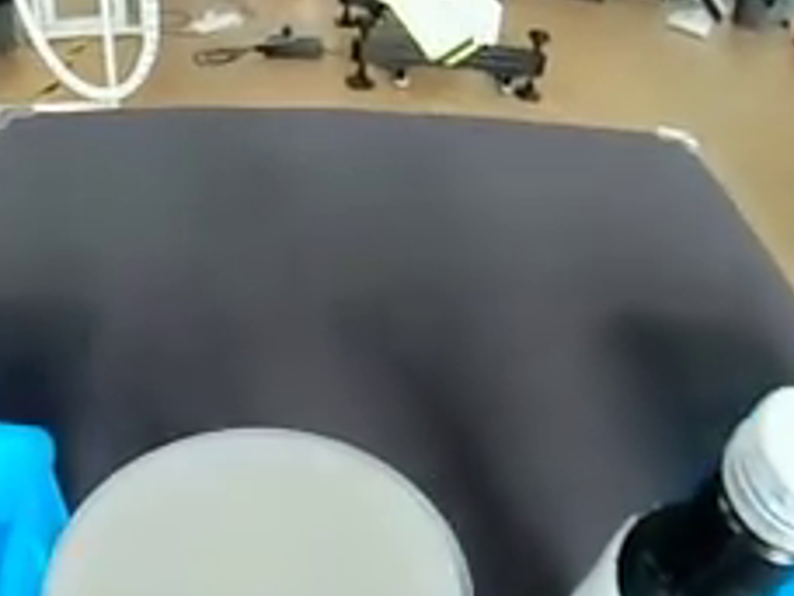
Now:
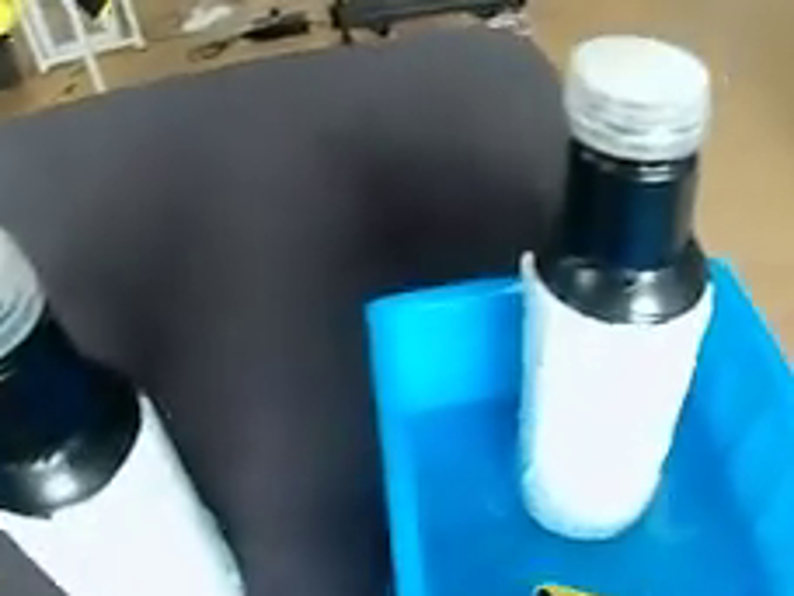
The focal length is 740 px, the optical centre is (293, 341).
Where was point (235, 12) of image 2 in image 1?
[246, 22]
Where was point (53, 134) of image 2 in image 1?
[237, 145]
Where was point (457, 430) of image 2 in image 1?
hidden
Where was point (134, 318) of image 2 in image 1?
[430, 398]
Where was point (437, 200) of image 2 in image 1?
[680, 320]
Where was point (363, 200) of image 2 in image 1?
[618, 306]
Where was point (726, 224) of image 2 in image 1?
hidden
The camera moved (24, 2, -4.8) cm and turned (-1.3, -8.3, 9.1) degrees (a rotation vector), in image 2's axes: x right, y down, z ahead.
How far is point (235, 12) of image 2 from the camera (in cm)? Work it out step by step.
Same point in image 1: (246, 22)
Lens distortion: too large to triangulate
Estimated depth ≈ 276.5 cm
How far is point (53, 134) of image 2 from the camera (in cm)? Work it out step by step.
Same point in image 1: (237, 145)
Lens distortion: too large to triangulate
Estimated depth ≈ 65.2 cm
